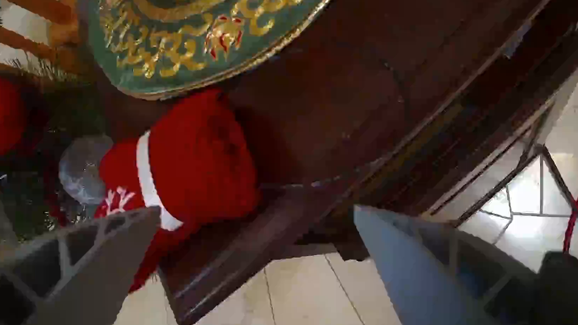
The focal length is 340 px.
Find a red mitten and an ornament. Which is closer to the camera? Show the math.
Red mitten: pixel (189, 168), depth ≈ 12.1 cm
Ornament: pixel (80, 163), depth ≈ 35.3 cm
Compare the depths: 12.1 < 35.3
Answer: red mitten
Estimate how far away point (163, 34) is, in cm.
20.6
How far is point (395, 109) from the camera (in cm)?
12.0
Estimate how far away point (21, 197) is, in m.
0.283
